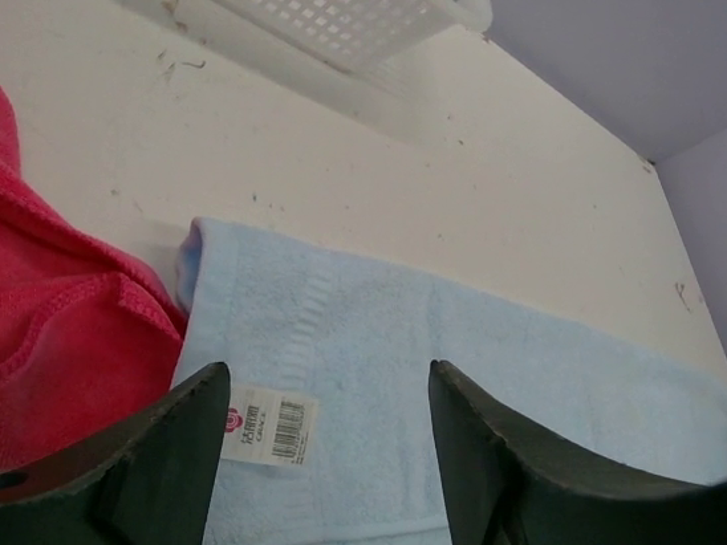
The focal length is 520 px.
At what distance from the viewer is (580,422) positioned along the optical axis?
418 millimetres

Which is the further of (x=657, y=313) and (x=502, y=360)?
(x=657, y=313)

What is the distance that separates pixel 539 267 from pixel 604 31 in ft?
1.235

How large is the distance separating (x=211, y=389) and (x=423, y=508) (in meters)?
0.196

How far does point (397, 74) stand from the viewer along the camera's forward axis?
0.454 m

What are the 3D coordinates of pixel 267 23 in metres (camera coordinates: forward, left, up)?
(0.355, 0.066, 0.171)

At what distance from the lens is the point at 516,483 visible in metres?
0.075

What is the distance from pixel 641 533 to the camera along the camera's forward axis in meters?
0.048

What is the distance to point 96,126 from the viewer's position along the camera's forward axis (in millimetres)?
251

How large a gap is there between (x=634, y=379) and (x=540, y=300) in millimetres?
150

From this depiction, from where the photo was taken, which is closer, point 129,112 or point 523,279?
point 129,112

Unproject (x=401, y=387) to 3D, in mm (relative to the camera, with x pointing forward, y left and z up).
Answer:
(308, -22, -69)

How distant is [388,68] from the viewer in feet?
1.469

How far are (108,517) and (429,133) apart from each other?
0.419 meters

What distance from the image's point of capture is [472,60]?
22.45 inches

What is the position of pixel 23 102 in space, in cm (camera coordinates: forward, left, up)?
(23.3, 15.5, 7.7)

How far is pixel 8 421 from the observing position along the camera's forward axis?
0.522 ft

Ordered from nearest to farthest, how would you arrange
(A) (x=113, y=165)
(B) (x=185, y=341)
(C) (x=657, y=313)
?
(B) (x=185, y=341) < (A) (x=113, y=165) < (C) (x=657, y=313)

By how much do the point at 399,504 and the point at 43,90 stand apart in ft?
0.889

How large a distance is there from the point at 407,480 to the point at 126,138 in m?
0.233

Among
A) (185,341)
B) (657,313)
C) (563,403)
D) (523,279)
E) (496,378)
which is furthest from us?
(657,313)

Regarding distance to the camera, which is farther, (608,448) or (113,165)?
(608,448)

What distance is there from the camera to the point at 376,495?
26.4cm
